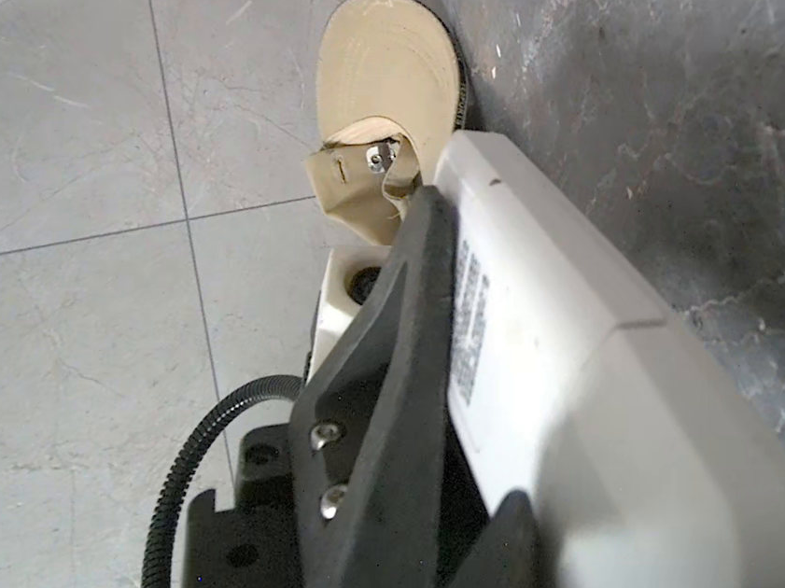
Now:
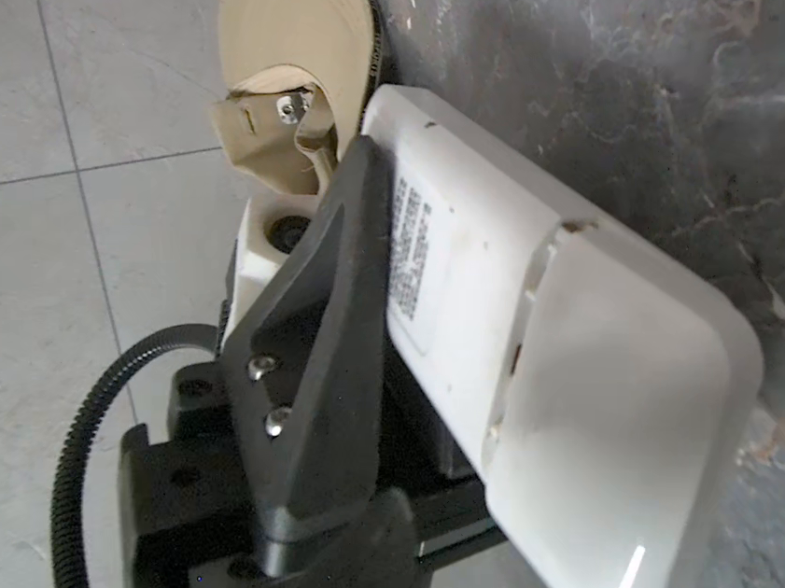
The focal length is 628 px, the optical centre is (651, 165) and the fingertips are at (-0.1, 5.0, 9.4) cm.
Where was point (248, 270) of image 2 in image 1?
[327, 323]
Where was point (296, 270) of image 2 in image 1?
[361, 332]
